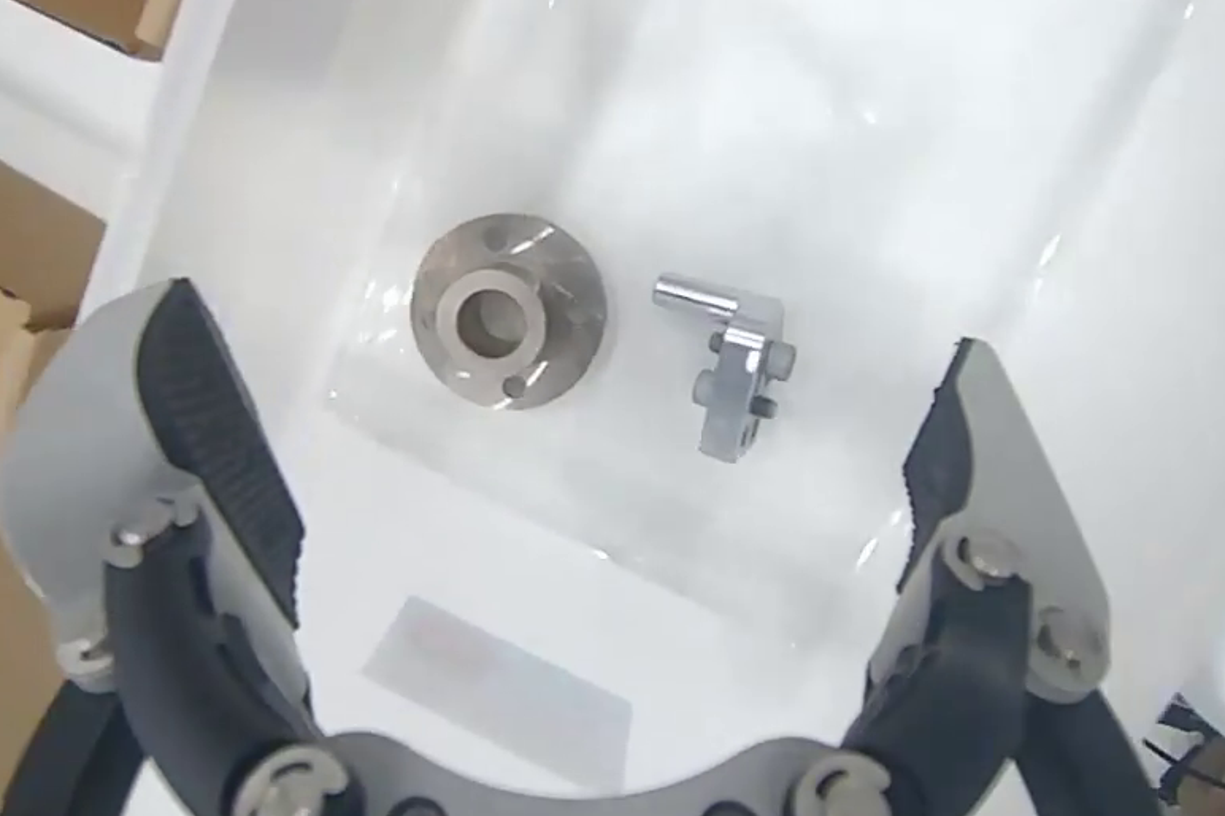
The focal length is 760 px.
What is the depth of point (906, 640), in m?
0.082
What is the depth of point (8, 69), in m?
0.233
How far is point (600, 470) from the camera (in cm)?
22.5
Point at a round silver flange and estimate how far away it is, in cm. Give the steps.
Pixel: (510, 302)
Edges: (410, 311), (606, 311)
Apparent size = 606 - 410 = 196 px
Real size ~ 5.4 cm
Depth = focal length * real size / apparent size = 760 * 5.4 / 196 = 20.9 cm
